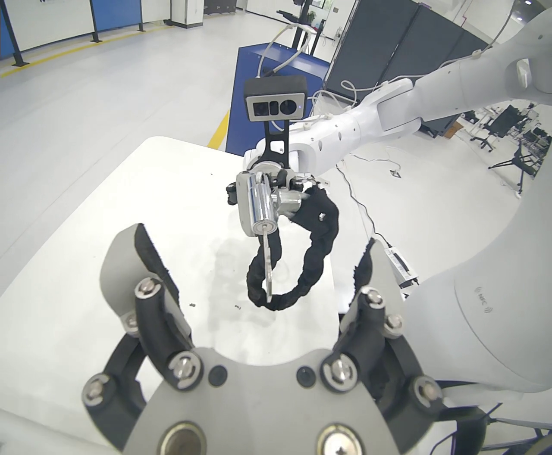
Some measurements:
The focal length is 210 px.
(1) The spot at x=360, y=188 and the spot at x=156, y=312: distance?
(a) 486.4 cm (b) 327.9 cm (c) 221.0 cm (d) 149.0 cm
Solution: c
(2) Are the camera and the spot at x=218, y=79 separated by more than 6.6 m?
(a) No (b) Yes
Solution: a
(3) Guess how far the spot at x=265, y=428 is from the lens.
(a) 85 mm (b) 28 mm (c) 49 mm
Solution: c
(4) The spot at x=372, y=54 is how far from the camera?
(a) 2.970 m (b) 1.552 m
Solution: a
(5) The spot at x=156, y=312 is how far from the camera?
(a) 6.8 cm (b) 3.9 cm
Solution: a
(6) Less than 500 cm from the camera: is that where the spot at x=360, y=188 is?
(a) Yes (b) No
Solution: a
